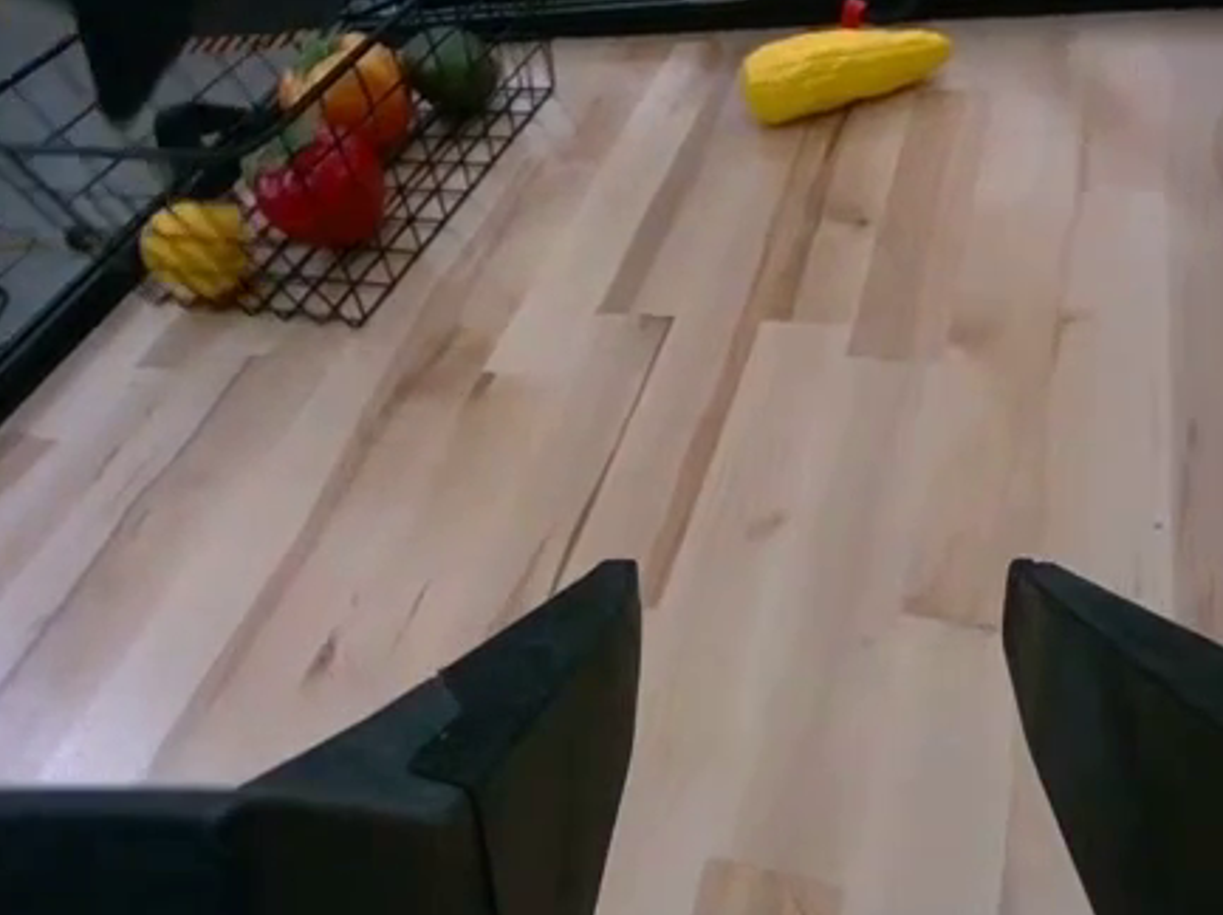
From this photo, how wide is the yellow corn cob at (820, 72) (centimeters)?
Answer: I'd estimate 4.0 cm.
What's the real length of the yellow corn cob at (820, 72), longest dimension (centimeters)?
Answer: It's 11.9 cm long.
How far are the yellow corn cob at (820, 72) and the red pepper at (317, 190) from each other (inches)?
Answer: The distance is about 11.2 in.
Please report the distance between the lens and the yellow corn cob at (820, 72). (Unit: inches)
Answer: Around 20.2 in.
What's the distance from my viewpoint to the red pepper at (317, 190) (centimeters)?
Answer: The depth is 49.7 cm.
